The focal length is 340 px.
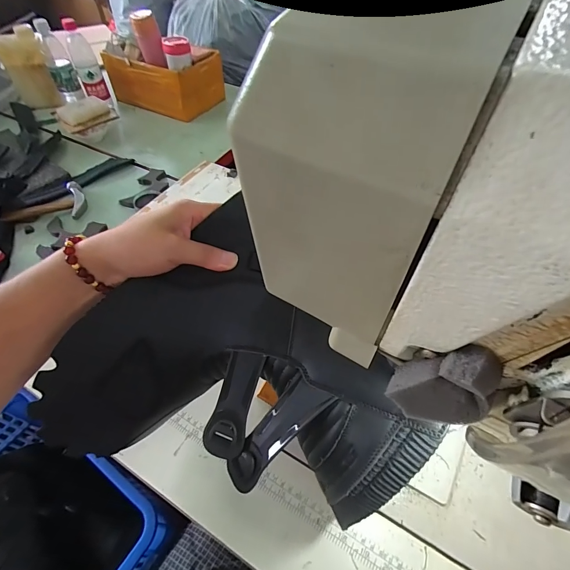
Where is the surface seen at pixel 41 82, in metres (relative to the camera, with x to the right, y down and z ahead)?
(-0.716, -0.595, 0.992)

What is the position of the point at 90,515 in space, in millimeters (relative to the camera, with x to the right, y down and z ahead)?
(-336, 400, 584)

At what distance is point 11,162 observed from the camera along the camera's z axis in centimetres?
86.5

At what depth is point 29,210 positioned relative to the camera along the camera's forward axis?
737 mm

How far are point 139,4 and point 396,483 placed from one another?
1777mm

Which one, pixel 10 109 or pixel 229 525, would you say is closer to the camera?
pixel 229 525

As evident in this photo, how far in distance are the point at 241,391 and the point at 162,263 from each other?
127 mm

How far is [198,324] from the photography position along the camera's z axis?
311 mm

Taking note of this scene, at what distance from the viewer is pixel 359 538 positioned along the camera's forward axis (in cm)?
35.6

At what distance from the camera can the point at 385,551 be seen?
35.1 cm

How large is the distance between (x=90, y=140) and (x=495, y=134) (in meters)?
1.09

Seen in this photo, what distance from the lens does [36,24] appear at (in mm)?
895

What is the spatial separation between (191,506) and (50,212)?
0.72 metres

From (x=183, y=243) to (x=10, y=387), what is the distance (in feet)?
0.65

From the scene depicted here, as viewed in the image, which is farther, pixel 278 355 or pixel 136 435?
pixel 136 435

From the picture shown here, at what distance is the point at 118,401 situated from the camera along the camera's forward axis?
30.8cm

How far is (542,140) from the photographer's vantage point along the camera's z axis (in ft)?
0.20

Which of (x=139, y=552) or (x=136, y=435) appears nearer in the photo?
(x=136, y=435)

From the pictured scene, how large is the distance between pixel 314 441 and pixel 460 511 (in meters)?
0.22

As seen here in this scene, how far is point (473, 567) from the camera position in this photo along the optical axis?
34.1 cm

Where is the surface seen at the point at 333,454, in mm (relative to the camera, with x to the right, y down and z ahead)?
(38, 133, 263)

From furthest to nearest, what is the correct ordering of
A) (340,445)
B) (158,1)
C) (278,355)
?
(158,1) → (278,355) → (340,445)

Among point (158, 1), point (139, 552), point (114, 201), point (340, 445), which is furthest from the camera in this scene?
point (158, 1)
